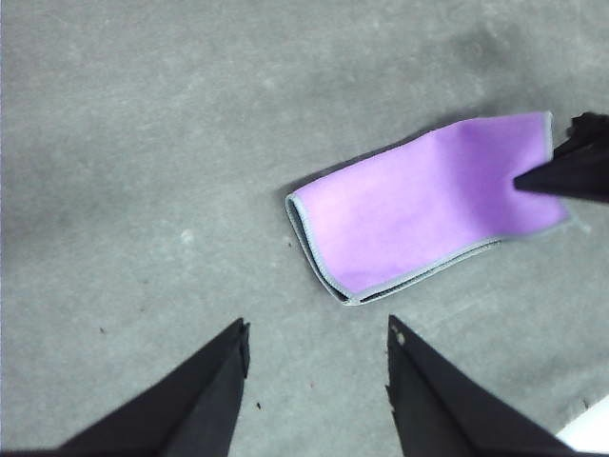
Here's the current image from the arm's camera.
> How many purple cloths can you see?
One
> Please tell me the depth of the spot seen at <419, 210> as seen from the camera. I need it in cm. Reply in plain English.
The depth is 37.7 centimeters.
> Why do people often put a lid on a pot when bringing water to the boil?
The lid traps heat, so the water boils sooner.
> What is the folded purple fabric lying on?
It is lying on a grey, speckled surface.
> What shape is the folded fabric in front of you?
Roughly rectangular
